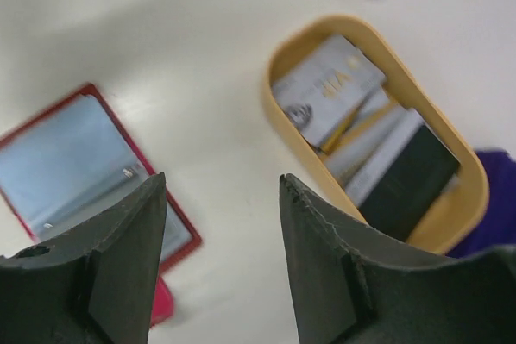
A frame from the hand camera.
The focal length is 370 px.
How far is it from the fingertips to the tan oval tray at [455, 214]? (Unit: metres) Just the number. 0.22
